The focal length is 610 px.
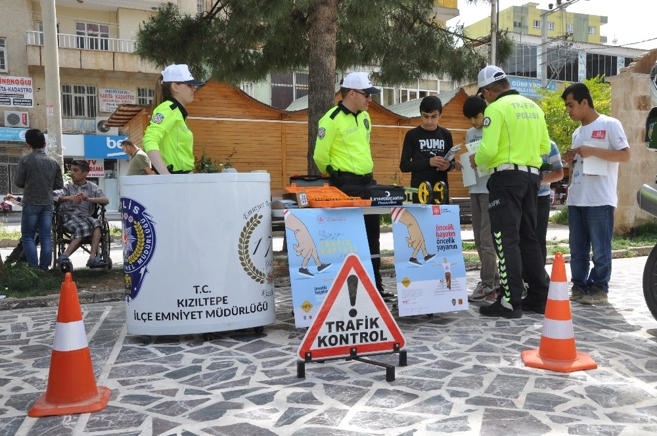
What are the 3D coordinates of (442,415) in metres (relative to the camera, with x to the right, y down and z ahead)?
(0.60, 1.04, 3.23)

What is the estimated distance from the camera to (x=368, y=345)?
4.02 m

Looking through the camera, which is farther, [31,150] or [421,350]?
[31,150]

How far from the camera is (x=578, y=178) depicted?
20.6ft

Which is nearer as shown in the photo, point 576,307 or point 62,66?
point 576,307

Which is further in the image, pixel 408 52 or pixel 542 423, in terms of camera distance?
pixel 408 52

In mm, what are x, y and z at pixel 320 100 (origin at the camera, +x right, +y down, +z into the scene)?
(-112, -1731, 9055)

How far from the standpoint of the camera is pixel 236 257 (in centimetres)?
485

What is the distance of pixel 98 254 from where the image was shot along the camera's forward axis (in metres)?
8.58

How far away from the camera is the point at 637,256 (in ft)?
35.7

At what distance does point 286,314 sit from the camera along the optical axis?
6027 mm

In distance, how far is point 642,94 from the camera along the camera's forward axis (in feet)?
42.5

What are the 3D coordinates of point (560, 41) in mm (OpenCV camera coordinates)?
(20388, -15587, 54000)

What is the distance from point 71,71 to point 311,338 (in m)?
30.4

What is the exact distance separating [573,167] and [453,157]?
4.33 feet

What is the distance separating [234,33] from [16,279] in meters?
5.17

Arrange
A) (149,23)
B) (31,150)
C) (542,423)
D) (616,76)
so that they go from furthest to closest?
(616,76) > (149,23) > (31,150) > (542,423)

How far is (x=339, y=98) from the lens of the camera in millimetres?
20141

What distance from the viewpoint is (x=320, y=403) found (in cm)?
346

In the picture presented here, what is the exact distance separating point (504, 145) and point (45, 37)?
963cm

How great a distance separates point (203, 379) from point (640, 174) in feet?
39.1

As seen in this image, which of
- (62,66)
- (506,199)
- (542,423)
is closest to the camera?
(542,423)

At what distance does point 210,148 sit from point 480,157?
44.8ft
